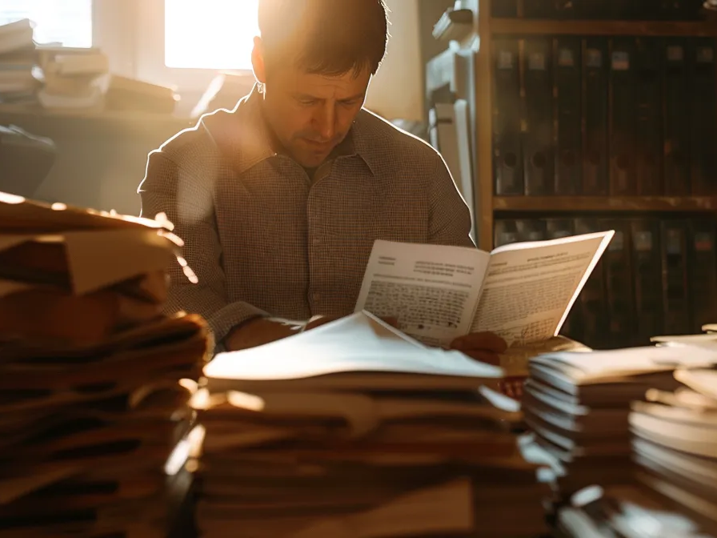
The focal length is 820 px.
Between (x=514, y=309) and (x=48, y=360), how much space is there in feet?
2.47

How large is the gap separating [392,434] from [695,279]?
2095 millimetres

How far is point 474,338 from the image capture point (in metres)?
1.01

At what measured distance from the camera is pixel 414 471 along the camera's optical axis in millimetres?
467

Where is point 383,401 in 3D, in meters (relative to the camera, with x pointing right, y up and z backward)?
(0.01, -0.07, -0.47)

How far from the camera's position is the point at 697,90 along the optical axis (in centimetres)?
232

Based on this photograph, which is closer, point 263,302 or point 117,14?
point 263,302

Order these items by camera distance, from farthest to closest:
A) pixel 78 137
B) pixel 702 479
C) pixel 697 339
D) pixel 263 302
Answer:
1. pixel 78 137
2. pixel 263 302
3. pixel 697 339
4. pixel 702 479

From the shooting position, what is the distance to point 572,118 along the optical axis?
2.32m

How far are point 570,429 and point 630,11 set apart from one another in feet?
6.77

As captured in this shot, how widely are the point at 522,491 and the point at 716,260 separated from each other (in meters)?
2.09

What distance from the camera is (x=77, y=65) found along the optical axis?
2.69 m

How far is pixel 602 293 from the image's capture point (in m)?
2.32

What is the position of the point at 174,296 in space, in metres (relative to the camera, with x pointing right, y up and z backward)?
(-0.32, -0.05, -1.46)

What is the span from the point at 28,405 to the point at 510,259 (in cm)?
75

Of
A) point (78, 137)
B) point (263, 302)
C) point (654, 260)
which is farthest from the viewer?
point (78, 137)

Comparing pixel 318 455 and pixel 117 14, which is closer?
pixel 318 455

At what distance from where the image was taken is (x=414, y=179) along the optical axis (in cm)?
176

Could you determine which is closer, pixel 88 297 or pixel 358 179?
pixel 88 297

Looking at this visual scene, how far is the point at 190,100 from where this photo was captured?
3159mm

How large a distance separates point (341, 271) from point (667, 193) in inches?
45.8

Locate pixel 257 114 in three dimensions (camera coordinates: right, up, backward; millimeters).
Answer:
(-203, 315, -1688)

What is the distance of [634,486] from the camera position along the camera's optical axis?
21.6 inches
